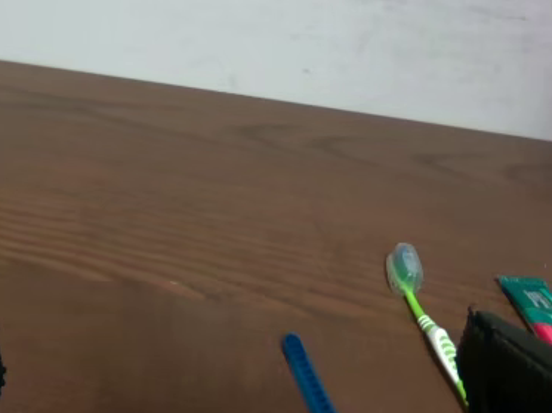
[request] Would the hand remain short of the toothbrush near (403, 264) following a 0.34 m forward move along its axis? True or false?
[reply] False.
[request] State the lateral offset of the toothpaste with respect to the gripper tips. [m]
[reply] Right by 0.221 m.
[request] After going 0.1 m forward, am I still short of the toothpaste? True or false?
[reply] True.
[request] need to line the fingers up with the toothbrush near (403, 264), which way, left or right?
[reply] Right.
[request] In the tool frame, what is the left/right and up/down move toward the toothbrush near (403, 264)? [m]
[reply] Right by 0.130 m / down by 0.139 m.
